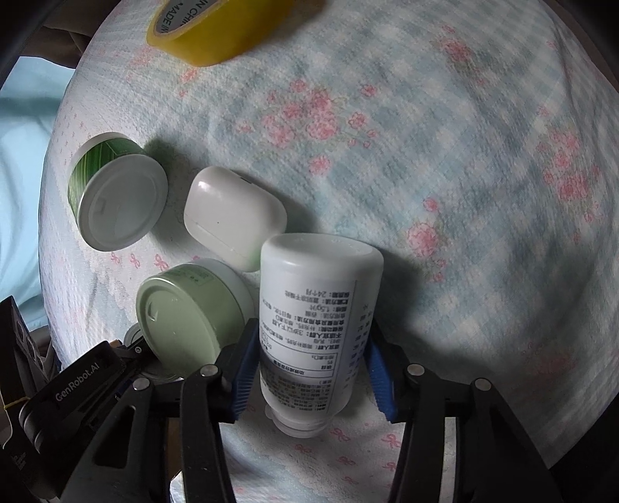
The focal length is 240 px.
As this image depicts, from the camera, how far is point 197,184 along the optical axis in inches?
4.24

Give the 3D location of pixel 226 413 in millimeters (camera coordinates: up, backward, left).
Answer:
(-48, -62, 27)

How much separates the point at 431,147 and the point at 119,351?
0.206m

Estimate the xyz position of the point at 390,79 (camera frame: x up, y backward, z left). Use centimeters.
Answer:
(8.6, -8.0, -3.7)

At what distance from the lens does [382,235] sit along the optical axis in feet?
0.336

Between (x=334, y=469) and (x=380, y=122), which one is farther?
(x=334, y=469)

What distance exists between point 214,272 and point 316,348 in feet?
0.247

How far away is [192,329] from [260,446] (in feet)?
0.509

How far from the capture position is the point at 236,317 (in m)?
0.120

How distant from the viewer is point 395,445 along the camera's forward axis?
124 millimetres

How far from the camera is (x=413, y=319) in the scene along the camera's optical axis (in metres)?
0.105

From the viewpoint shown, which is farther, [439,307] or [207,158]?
[207,158]

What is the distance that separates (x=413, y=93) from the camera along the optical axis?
0.259 ft

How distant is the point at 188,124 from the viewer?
0.384 ft

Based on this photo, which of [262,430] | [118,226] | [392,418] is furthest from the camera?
[262,430]

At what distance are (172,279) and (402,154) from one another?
122 millimetres

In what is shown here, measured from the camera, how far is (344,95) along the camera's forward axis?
0.090 meters

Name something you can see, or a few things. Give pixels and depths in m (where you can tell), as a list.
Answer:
- green-striped jar [115,193]: 0.097 m
- yellow tape roll [217,27]
- pale green jar [185,313]: 0.105 m
- white case [231,216]: 0.106 m
- white bottle [315,329]: 0.077 m
- floral bedspread [444,154]: 0.083 m
